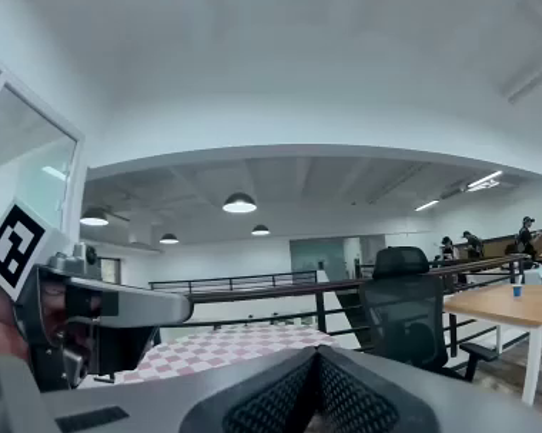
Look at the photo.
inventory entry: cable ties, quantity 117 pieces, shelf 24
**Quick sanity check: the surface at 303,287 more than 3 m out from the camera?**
No.

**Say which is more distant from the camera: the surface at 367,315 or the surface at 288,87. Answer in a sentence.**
Between the surface at 288,87 and the surface at 367,315, the one that lies farther from the camera is the surface at 288,87.

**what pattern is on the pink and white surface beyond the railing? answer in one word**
checkered

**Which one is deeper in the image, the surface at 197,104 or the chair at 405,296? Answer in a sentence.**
Checking the chair at 405,296 against the surface at 197,104, the farther from the camera turns out to be the surface at 197,104.

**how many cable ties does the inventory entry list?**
the entry lists 117 pieces.

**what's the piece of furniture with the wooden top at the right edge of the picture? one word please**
table

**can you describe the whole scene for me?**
it's a bright indoor space with white walls, seen through a wide-angle lens with gripper parts filling the bottom and left. a dark railing runs across the middle, with a mesh-backed seat and a wooden-topped work surface on the right. dome-shaped lamps hang in the background and a few dark-clothed figures are visible at the far right.

